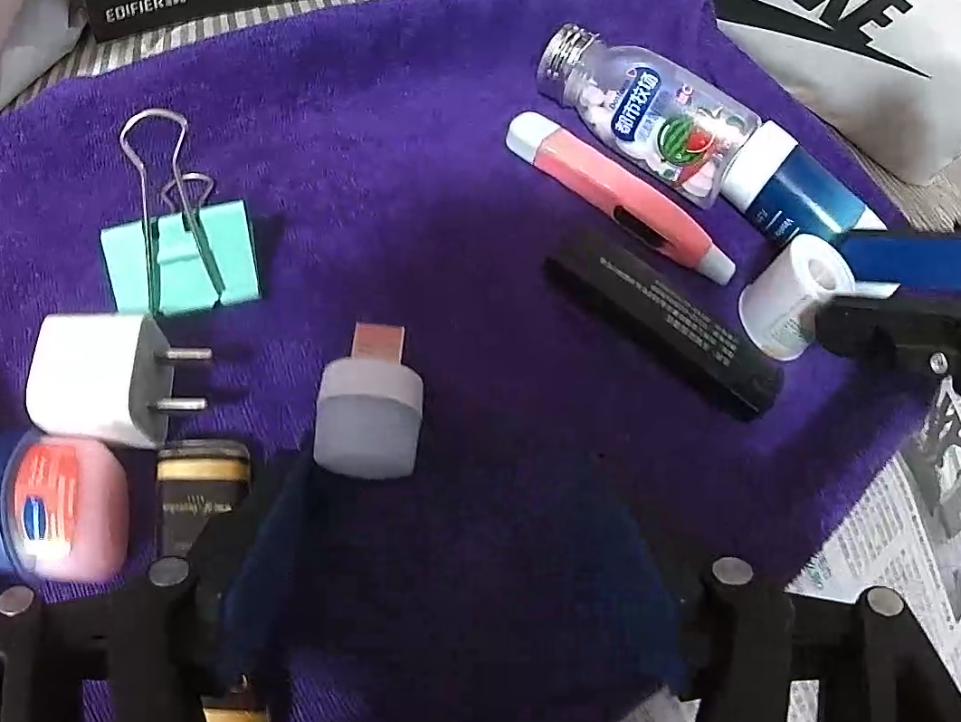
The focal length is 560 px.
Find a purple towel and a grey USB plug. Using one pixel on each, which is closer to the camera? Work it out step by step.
Purple towel: pixel (459, 126), depth ≈ 18.8 cm
Grey USB plug: pixel (367, 410), depth ≈ 11.2 cm
Comparison: 11.2 < 18.8
Closer to the camera: grey USB plug
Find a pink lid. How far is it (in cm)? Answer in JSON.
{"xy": [52, 506], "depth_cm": 9.1}
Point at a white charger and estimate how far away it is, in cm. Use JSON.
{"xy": [96, 381], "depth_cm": 10.0}
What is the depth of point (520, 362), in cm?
14.5
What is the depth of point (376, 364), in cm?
11.6
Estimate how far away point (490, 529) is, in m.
0.12
